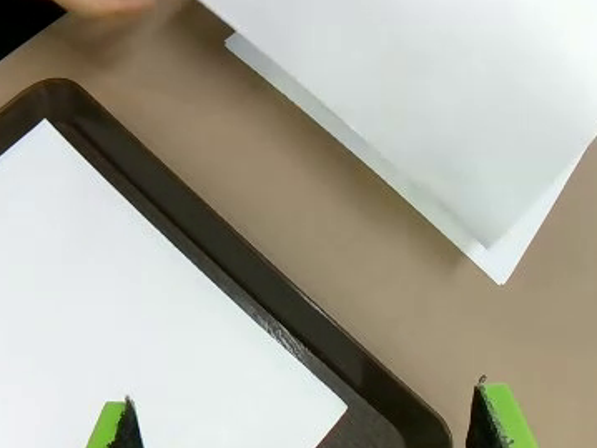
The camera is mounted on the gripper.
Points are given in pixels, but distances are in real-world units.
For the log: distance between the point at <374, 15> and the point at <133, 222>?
21.5 cm.
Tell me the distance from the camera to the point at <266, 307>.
39.8 cm.
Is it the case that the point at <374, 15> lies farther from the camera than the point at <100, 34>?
No.
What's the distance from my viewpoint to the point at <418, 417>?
38.3 cm.
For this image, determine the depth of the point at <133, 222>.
39.8 cm.
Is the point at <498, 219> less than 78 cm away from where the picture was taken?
Yes.
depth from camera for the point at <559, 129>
38.3 cm.
